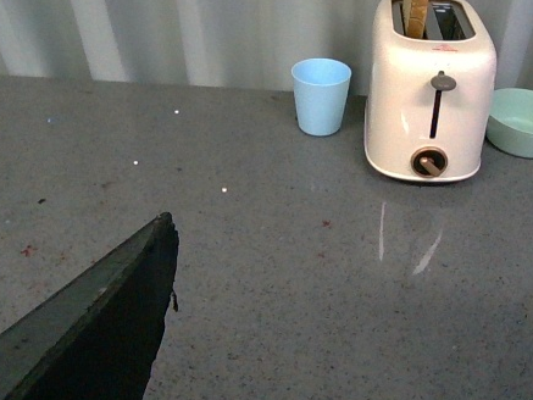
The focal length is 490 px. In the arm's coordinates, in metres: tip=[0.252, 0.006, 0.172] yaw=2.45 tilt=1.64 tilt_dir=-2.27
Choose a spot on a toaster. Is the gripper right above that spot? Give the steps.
Toaster: at (434, 79)
Where the gripper would land: below the picture
Gap right in the picture: about 0.093 m
Gap up in the picture: about 0.356 m
Picture right, in the arm's axes = (cos(yaw), sin(yaw)) = (cos(2.45), sin(2.45)) = (-0.770, 0.638)
Picture up, in the arm's axes = (-sin(yaw), cos(yaw)) = (-0.638, -0.770)
Move = gap right * picture right + gap up * picture up = 0.093 * (-0.770, 0.638) + 0.356 * (-0.638, -0.770) = (-0.299, -0.215) m
New position = tip + move = (0.252, 0.006) + (-0.299, -0.215) = (-0.047, -0.209) m
Distance to move = sqrt((-0.299)^2 + (-0.215)^2) = 0.368 m
Lined up (within 0.02 m)? 0.368 >= 0.02, so no
